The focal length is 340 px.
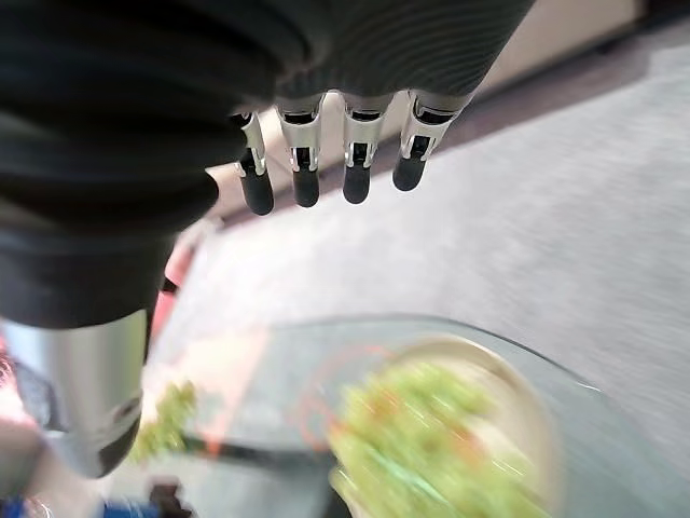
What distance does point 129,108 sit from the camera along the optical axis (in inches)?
1.87

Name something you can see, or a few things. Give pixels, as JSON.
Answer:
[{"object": "plate", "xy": [544, 432]}]

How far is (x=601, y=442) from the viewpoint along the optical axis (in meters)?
0.525

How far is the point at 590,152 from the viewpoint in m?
0.773

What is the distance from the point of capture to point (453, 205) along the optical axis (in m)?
0.978

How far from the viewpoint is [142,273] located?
66mm

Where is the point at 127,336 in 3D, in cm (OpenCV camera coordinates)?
(-4.4, 1.3, 7.4)

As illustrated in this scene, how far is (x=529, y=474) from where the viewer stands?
0.243 meters

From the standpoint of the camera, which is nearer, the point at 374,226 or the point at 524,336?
the point at 524,336

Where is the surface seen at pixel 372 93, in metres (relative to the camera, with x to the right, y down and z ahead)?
(0.010, -0.046, 0.085)

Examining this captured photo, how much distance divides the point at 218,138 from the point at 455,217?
3.194 ft

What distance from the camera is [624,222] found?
0.651 m

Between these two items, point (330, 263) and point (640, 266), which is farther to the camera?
point (330, 263)

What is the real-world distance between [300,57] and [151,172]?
0.111ft

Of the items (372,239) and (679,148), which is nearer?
(679,148)

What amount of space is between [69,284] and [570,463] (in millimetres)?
703

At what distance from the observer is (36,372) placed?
67 mm

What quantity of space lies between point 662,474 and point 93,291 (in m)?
0.698
